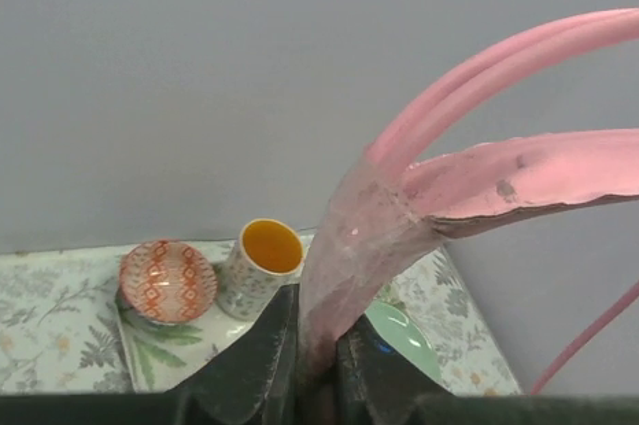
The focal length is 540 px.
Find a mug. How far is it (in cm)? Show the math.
Position in the image: (252, 274)
Opposite edges: (233, 315), (285, 225)
Span in pixels = √((285 − 233)² + (315 − 225)²) = 104 px
True span ≈ 13.9 cm
Distance from the camera = focal length × true span ÷ span in pixels = 540 × 13.9 ÷ 104 = 72.2 cm
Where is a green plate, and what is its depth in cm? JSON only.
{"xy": [392, 325], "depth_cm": 84.3}
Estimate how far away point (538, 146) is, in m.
0.108
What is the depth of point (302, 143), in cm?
71.8
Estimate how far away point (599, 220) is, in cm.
84.1
